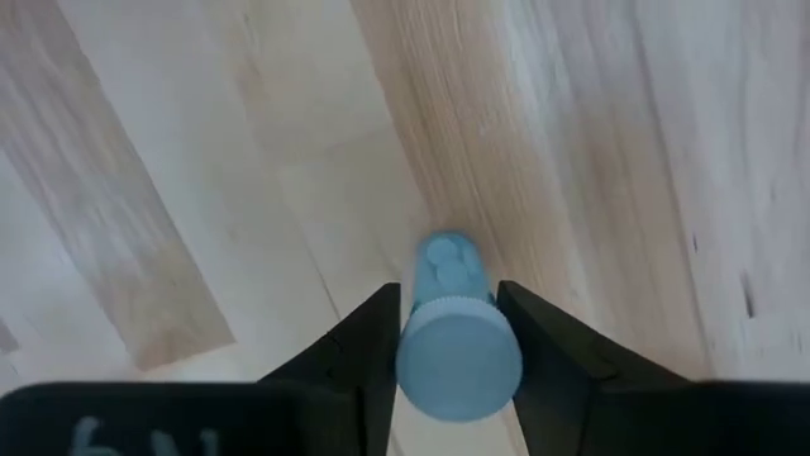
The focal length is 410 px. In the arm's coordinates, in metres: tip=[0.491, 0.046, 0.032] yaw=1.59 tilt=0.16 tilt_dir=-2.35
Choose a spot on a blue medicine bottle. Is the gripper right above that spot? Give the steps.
Blue medicine bottle: at (446, 274)
Spot straight below the gripper: (447, 300)
Gap right in the picture ≈ -0.001 m
Gap up in the picture ≈ 0.007 m
Picture right, in the arm's axes = (cos(yaw), sin(yaw)) = (cos(1.59), sin(1.59)) = (-0.019, 1.000)
Picture up, in the arm's axes = (-sin(yaw), cos(yaw)) = (-1.000, -0.019)
Move = gap right × picture right + gap up × picture up = -0.001 × (-0.019, 1.000) + 0.007 × (-1.000, -0.019) = (-0.007, -0.001) m
Target = tip + move = (0.491, 0.046) + (-0.007, -0.001) = (0.484, 0.045) m
Distance to move = √((-0.007)² + (-0.001)²) = 0.007 m
Lined up (within 0.02 m)? 0.007 < 0.02, so yes
